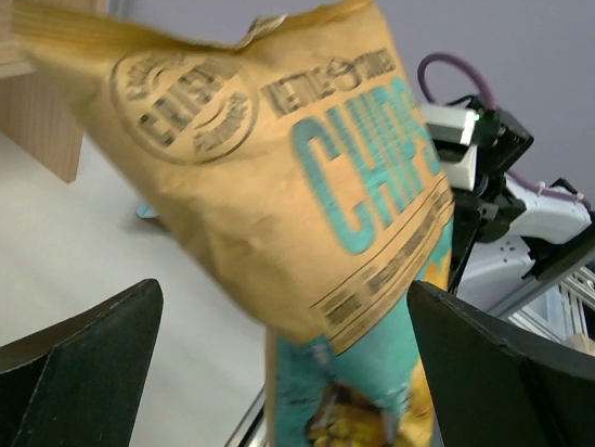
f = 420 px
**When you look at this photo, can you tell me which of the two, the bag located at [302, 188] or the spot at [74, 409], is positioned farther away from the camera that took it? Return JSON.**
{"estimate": "bag located at [302, 188]"}

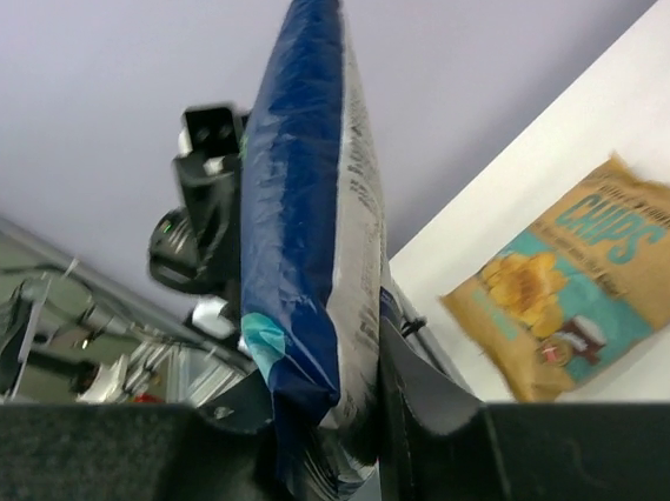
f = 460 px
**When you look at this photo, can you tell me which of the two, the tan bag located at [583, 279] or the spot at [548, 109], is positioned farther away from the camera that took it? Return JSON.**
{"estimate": "spot at [548, 109]"}

